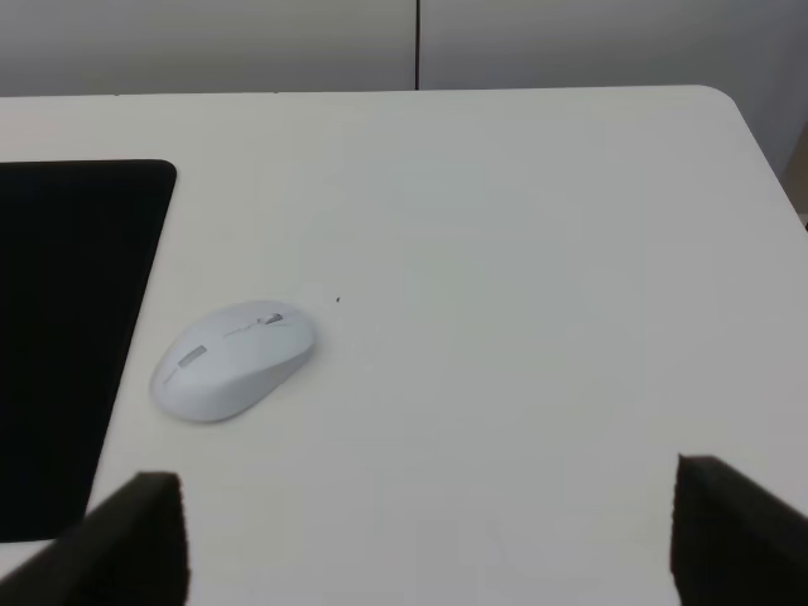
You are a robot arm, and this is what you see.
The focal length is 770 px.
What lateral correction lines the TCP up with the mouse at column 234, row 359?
Left by 9.4 centimeters
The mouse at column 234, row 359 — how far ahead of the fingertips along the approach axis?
30.7 centimeters
